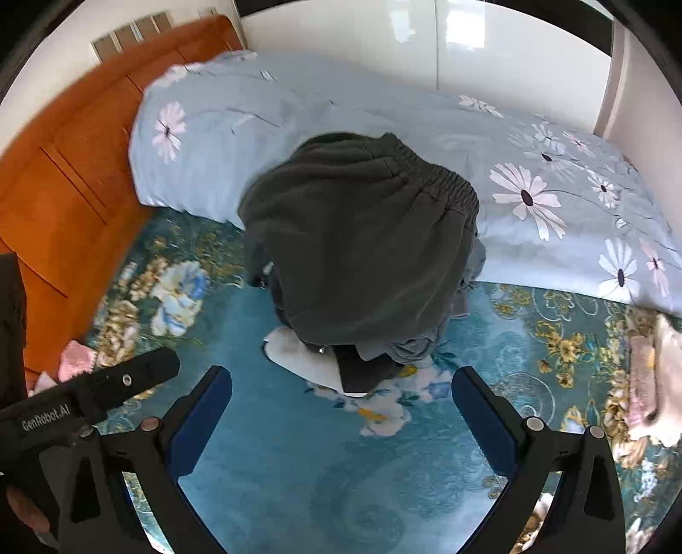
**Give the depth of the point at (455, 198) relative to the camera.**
10.0 inches

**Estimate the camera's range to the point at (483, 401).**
3.2 inches

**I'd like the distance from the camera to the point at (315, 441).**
13.5 inches

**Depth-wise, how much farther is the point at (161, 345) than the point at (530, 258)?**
2.6 inches

